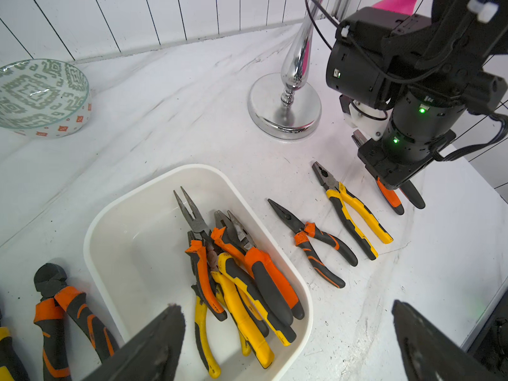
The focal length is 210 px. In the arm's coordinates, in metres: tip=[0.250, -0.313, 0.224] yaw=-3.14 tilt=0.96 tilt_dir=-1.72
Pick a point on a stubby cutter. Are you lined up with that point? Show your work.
Stubby cutter: pixel (62, 310)
Spot straight below the gripper: (250, 309)
Gap right in the picture ≈ -0.205 m
Gap up in the picture ≈ -0.001 m
Picture right, in the arm's axes = (cos(yaw), sin(yaw)) = (cos(-3.14), sin(-3.14)) = (-1.000, -0.002)
Picture up, in the arm's axes = (-sin(yaw), cos(yaw)) = (0.002, -1.000)
Move = gap right × picture right + gap up × picture up = -0.205 × (-1.000, -0.002) + (-0.001) × (0.002, -1.000) = (0.205, 0.001) m
Goal = tip + move = (0.250, -0.313) + (0.205, 0.001) = (0.455, -0.312) m
Length of the move = √(0.205² + 0.001²) = 0.205 m
Lined up (within 0.02 m)? 0.205 ≥ 0.02, so no
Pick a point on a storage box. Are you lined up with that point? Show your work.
Storage box: pixel (195, 169)
Spot straight below the gripper: (250, 309)
Gap right in the picture ≈ -0.083 m
Gap up in the picture ≈ 0.149 m
Picture right, in the arm's axes = (cos(yaw), sin(yaw)) = (cos(-3.14), sin(-3.14)) = (-1.000, -0.002)
Picture up, in the arm's axes = (-sin(yaw), cos(yaw)) = (0.002, -1.000)
Move = gap right × picture right + gap up × picture up = -0.083 × (-1.000, -0.002) + 0.149 × (0.002, -1.000) = (0.083, -0.149) m
Goal = tip + move = (0.250, -0.313) + (0.083, -0.149) = (0.333, -0.462) m
Length of the move = √(0.083² + (-0.149)²) = 0.171 m
Lined up (within 0.02 m)? 0.171 ≥ 0.02, so no
